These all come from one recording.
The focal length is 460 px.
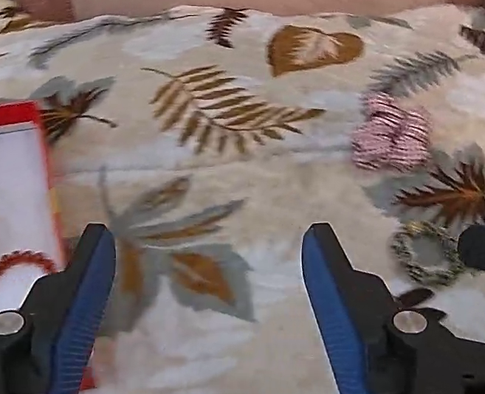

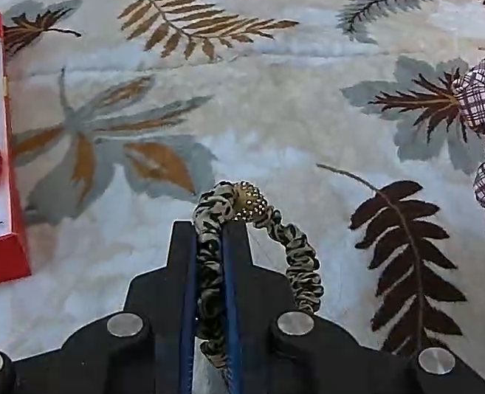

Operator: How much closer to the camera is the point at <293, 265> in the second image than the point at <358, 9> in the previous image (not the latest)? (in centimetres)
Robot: 51.7
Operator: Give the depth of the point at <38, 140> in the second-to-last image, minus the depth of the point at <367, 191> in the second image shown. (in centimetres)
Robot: 10.2
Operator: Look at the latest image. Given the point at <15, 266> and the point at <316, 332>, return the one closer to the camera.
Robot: point at <316, 332>
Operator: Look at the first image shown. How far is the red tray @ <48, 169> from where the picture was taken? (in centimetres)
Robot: 31.2
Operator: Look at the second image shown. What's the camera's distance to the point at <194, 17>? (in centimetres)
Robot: 40.0
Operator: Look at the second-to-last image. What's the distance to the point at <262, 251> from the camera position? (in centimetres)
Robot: 31.9
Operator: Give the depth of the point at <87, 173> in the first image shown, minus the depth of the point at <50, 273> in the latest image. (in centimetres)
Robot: 15.2
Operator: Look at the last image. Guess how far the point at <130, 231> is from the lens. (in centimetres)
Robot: 22.7
